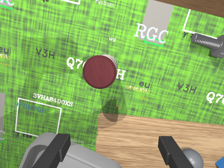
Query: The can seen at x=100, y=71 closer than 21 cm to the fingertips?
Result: Yes.
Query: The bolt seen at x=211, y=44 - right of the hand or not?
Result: Yes.
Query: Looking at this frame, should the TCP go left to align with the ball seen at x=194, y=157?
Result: No.
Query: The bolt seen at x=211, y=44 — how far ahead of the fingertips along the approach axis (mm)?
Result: Only counting the approach direction, the bolt seen at x=211, y=44 is forward of the fingertip plane by 201 mm.
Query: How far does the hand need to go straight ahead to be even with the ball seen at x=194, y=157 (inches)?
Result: Counting only the direction the gripper points, the ball seen at x=194, y=157 is ahead of the jaw tips by 7.1 in.
